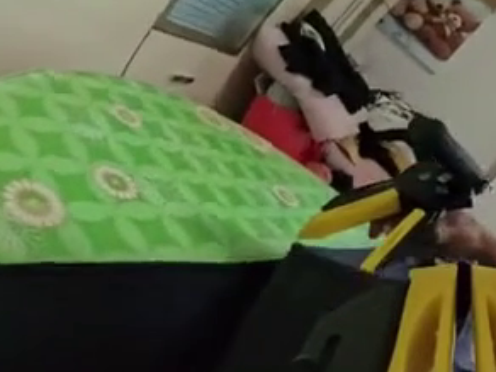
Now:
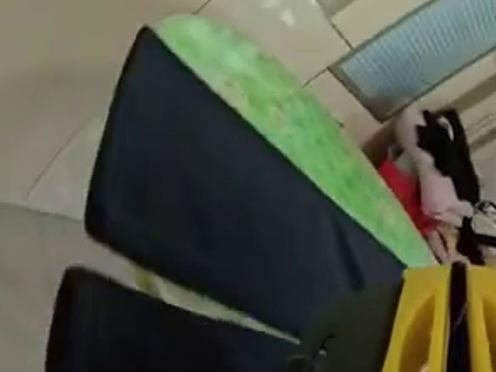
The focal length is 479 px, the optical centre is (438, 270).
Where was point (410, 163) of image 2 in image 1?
[284, 93]
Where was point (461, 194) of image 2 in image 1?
[352, 106]
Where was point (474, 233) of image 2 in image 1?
[374, 132]
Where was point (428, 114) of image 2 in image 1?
[288, 27]
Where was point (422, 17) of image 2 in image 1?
out of view
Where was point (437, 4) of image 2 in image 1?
out of view
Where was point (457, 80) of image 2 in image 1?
out of view
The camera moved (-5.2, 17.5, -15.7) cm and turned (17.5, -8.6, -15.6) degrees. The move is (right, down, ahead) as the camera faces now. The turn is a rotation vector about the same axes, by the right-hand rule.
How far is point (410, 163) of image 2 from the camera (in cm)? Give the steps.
Match in image 1: (284, 93)
Lens distortion: too large to triangulate
Depth ≈ 171.8 cm
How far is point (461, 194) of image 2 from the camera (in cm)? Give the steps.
Match in image 1: (352, 106)
Lens distortion: too large to triangulate
Depth ≈ 176.7 cm
